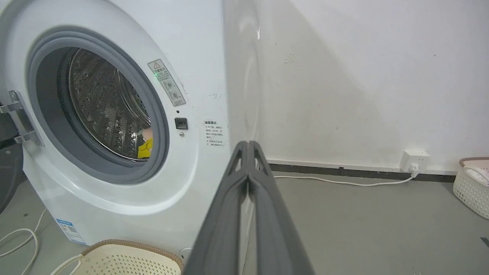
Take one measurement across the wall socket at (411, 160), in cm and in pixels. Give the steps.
Real span ≈ 11.3 cm
Edges: (401, 160), (428, 161)
Apparent span = √((428 - 401)² + (161 - 160)²) = 27 px
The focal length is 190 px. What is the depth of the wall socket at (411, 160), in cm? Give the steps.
Depth = focal length × real span / apparent span = 190 × 11.3 / 27 = 79.5 cm
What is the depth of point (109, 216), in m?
0.495
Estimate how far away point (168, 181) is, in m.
0.418
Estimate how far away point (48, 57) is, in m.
0.352
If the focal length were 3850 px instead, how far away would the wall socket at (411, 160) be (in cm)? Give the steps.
Depth = focal length × real span / apparent span = 3850 × 11.3 / 27 = 1611.3 cm
